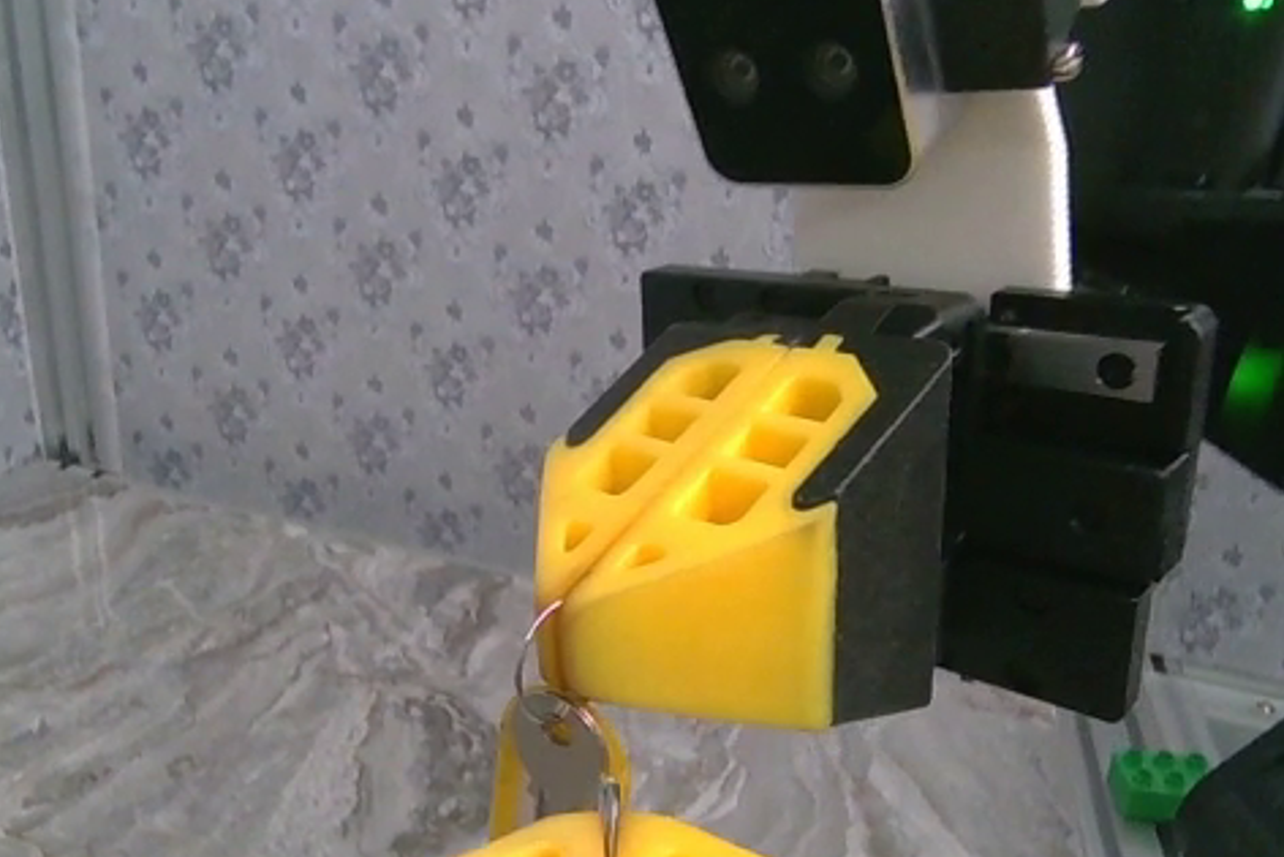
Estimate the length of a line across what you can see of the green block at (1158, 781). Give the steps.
Physical size ~ 3.6 cm
Opposite edges: (1158, 752), (1158, 820)
Size in pixels = 820 - 752 = 68 px
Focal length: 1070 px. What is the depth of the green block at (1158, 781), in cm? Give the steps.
Depth = focal length * physical size / size in pixels = 1070 * 3.6 / 68 = 56.6 cm
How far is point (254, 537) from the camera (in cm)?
71.5
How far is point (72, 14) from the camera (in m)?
0.711
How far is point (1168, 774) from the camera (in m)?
0.558
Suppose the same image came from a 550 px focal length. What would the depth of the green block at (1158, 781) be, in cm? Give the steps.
Depth = focal length * physical size / size in pixels = 550 * 3.6 / 68 = 29.1 cm
